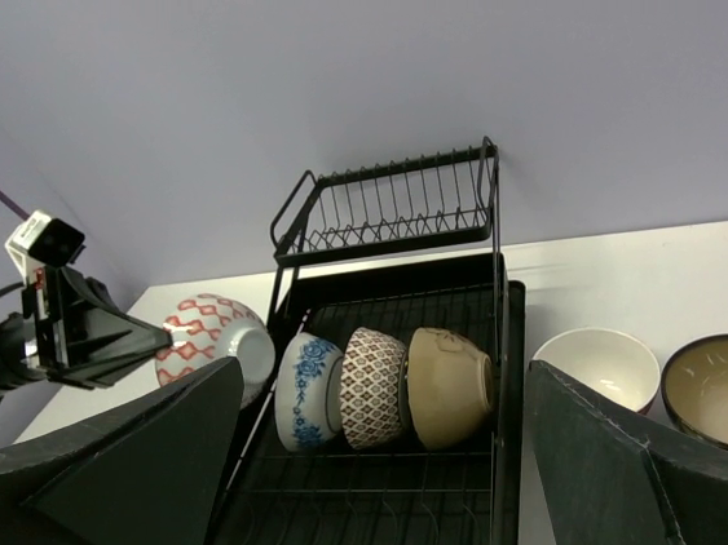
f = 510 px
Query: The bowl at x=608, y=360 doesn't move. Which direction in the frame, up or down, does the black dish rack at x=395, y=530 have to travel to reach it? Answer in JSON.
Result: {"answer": "up"}
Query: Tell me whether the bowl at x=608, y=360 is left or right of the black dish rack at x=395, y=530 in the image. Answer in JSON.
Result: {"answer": "right"}
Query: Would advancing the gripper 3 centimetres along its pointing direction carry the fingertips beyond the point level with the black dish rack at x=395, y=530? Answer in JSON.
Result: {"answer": false}
